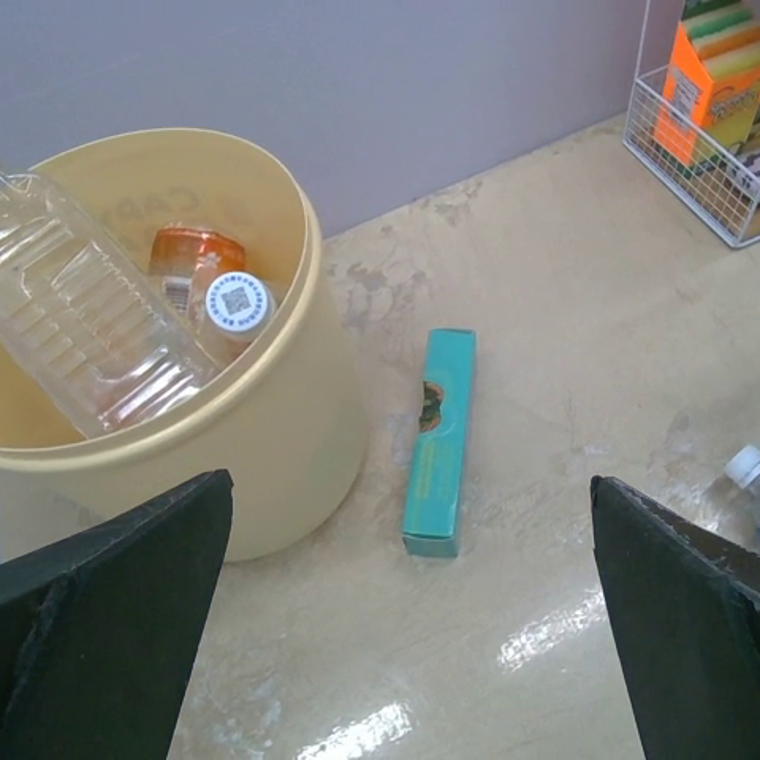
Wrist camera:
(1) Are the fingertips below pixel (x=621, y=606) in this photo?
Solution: Nope.
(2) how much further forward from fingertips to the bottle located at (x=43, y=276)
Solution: It's 0.188 metres.
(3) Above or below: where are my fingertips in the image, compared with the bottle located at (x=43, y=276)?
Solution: The fingertips appear below the bottle located at (x=43, y=276) in the image.
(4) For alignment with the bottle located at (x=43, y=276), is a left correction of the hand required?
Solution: Yep.
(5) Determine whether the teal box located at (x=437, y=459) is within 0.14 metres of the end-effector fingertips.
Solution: Nope.
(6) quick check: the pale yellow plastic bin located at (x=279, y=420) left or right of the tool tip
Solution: Left, as far as I can tell.
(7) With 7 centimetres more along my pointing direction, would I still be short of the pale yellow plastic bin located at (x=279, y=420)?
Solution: Yep.
